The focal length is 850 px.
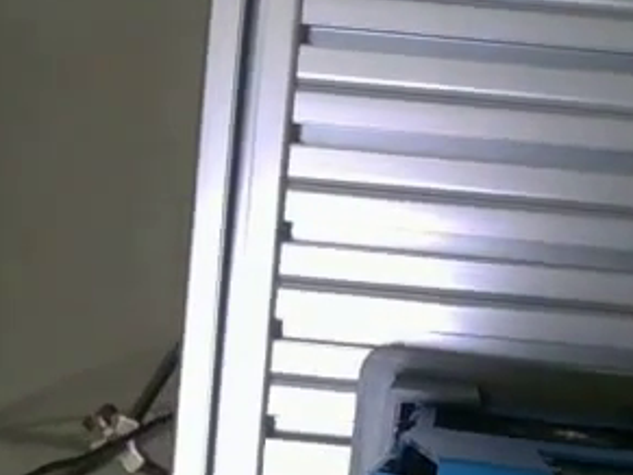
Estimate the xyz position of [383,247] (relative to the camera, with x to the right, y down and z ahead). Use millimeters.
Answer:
(28, 4, 350)

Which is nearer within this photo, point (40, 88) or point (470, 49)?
point (470, 49)

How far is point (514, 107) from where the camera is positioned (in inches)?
13.50

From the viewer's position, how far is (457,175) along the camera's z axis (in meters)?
0.346

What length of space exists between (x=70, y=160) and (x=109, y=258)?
0.147 m

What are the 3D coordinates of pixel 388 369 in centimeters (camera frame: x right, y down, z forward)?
(2.9, 5.3, 33.9)

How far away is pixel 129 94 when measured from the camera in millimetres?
1249

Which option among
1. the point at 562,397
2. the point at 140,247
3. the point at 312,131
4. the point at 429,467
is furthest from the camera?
the point at 140,247

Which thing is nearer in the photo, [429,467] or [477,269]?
[429,467]

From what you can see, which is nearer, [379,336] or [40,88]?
[379,336]

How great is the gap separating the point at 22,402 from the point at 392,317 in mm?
1021

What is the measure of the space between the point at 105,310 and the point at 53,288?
0.080m

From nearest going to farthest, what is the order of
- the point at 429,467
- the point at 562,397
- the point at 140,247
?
the point at 429,467 → the point at 562,397 → the point at 140,247

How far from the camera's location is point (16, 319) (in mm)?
1255

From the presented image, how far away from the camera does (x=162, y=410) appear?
109.8 cm

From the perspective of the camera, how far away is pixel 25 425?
1246 mm

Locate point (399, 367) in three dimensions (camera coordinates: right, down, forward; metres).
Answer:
(0.033, 0.052, 0.338)

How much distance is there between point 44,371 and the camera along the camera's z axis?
124.5 centimetres

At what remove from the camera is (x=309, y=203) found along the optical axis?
355 mm

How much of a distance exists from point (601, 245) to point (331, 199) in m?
0.111

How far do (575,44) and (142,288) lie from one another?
37.96 inches

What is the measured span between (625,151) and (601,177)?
1.4 cm

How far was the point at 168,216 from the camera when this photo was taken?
4.031 ft
